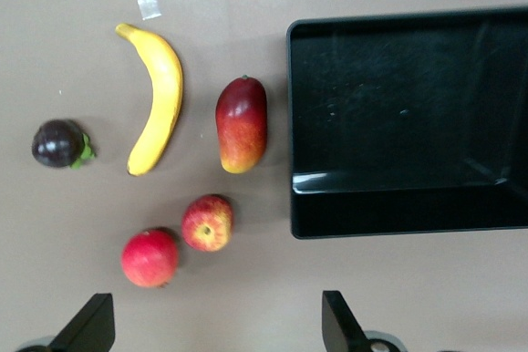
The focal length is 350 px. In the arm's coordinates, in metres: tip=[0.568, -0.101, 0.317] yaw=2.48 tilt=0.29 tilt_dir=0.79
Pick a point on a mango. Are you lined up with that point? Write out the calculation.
Mango: at (242, 124)
Spot straight below the gripper: (241, 134)
Error right in the picture ≈ 0.001 m
Error up in the picture ≈ 0.012 m
Picture right, in the arm's axes = (cos(yaw), sin(yaw)) = (cos(2.48), sin(2.48)) = (-0.789, 0.614)
Picture up, in the arm's axes = (-sin(yaw), cos(yaw)) = (-0.614, -0.789)
Move = error right × picture right + error up × picture up = 0.001 × (-0.789, 0.614) + 0.012 × (-0.614, -0.789) = (-0.008, -0.009) m
Target = tip + move = (0.568, -0.101) + (-0.008, -0.009) = (0.560, -0.110) m
Length of the move = √((-0.008)² + (-0.009)²) = 0.012 m
Lined up (within 0.02 m)? 0.012 < 0.02, so yes
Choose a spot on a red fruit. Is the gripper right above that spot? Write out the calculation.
Red fruit: at (150, 256)
Spot straight below the gripper: (241, 134)
Error right in the picture ≈ -0.127 m
Error up in the picture ≈ -0.167 m
Picture right, in the arm's axes = (cos(yaw), sin(yaw)) = (cos(2.48), sin(2.48)) = (-0.789, 0.614)
Picture up, in the arm's axes = (-sin(yaw), cos(yaw)) = (-0.614, -0.789)
Move = error right × picture right + error up × picture up = -0.127 × (-0.789, 0.614) + (-0.167) × (-0.614, -0.789) = (0.203, 0.054) m
Target = tip + move = (0.568, -0.101) + (0.203, 0.054) = (0.771, -0.047) m
Length of the move = √(0.203² + 0.054²) = 0.210 m
Lined up (within 0.02 m)? 0.210 ≥ 0.02, so no
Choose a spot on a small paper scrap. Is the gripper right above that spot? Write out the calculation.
Small paper scrap: at (147, 3)
Spot straight below the gripper: (241, 134)
Error right in the picture ≈ -0.111 m
Error up in the picture ≈ 0.147 m
Picture right, in the arm's axes = (cos(yaw), sin(yaw)) = (cos(2.48), sin(2.48)) = (-0.789, 0.614)
Picture up, in the arm's axes = (-sin(yaw), cos(yaw)) = (-0.614, -0.789)
Move = error right × picture right + error up × picture up = -0.111 × (-0.789, 0.614) + 0.147 × (-0.614, -0.789) = (-0.003, -0.184) m
Target = tip + move = (0.568, -0.101) + (-0.003, -0.184) = (0.565, -0.285) m
Length of the move = √((-0.003)² + (-0.184)²) = 0.184 m
Lined up (within 0.02 m)? 0.184 ≥ 0.02, so no
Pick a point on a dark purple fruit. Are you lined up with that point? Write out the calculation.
Dark purple fruit: at (59, 143)
Spot straight below the gripper: (241, 134)
Error right in the picture ≈ -0.222 m
Error up in the picture ≈ -0.009 m
Picture right, in the arm's axes = (cos(yaw), sin(yaw)) = (cos(2.48), sin(2.48)) = (-0.789, 0.614)
Picture up, in the arm's axes = (-sin(yaw), cos(yaw)) = (-0.614, -0.789)
Move = error right × picture right + error up × picture up = -0.222 × (-0.789, 0.614) + (-0.009) × (-0.614, -0.789) = (0.181, -0.129) m
Target = tip + move = (0.568, -0.101) + (0.181, -0.129) = (0.749, -0.230) m
Length of the move = √(0.181² + (-0.129)²) = 0.222 m
Lined up (within 0.02 m)? 0.222 ≥ 0.02, so no
